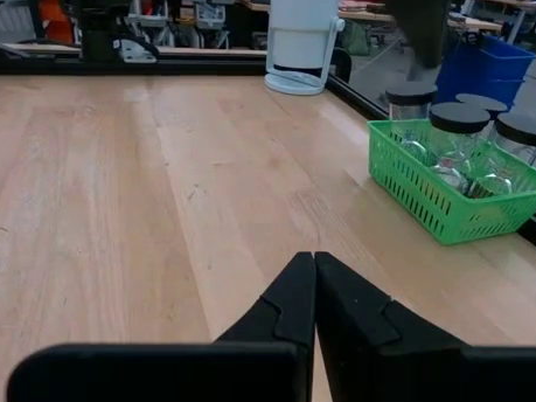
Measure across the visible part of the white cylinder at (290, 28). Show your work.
Physical size ≈ 9.5 cm
Opposite edges: (269, 28), (329, 28)
Apparent size = 329 − 269 = 60 px
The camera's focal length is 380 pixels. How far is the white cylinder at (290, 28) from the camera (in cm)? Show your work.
Distance = focal length × physical size / apparent size = 380 × 9.5 / 60 = 60.2 cm
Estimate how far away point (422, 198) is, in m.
0.334
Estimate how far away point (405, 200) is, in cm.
35.9
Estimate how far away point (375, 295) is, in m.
0.076
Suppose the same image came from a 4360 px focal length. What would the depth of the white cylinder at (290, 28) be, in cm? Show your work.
Distance = focal length × physical size / apparent size = 4360 × 9.5 / 60 = 690.3 cm
